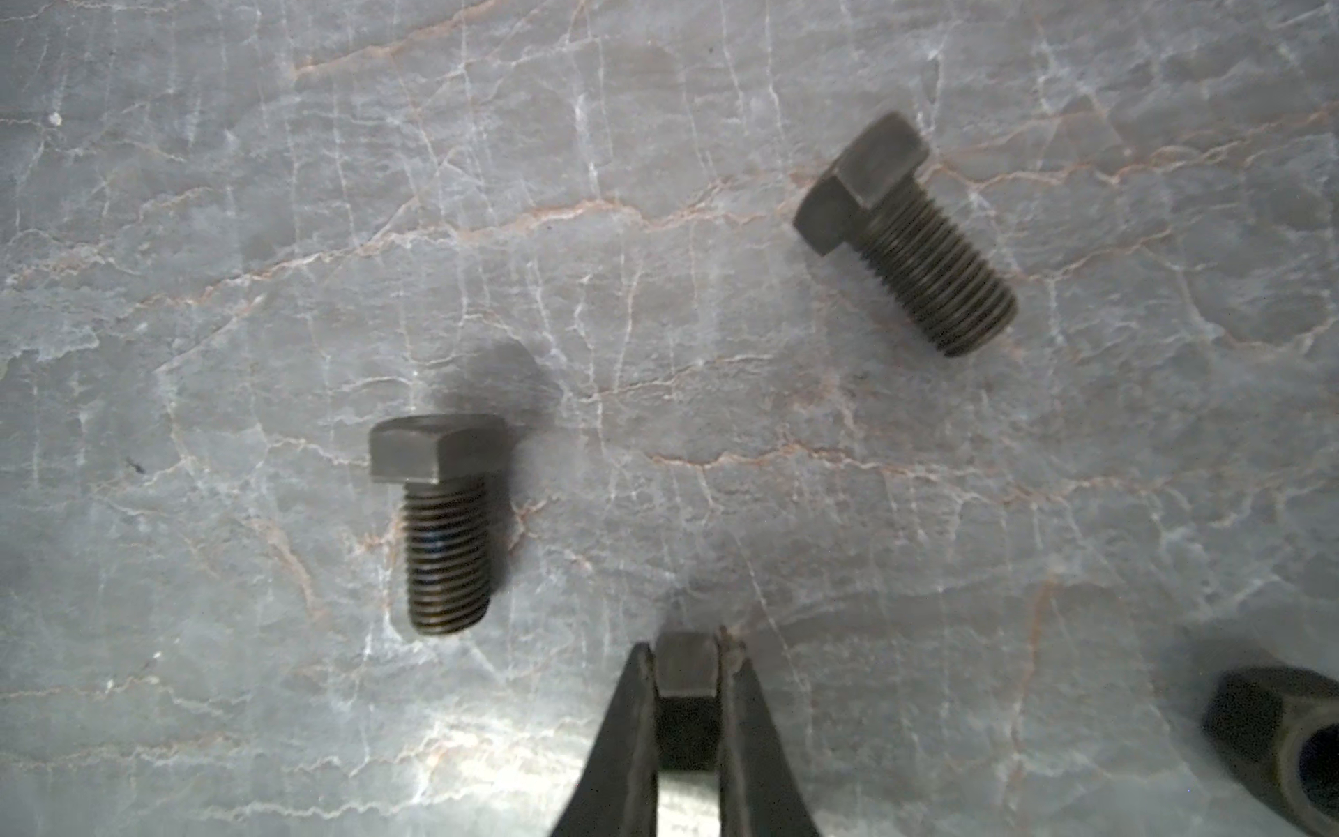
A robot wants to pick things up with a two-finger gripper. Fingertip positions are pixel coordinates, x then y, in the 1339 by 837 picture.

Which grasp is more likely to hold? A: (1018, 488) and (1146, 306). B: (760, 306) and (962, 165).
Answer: B

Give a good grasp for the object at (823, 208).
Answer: [[816, 349], [979, 189]]

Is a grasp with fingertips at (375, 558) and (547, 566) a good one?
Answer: Yes

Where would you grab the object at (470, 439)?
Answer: [[449, 710], [487, 331]]

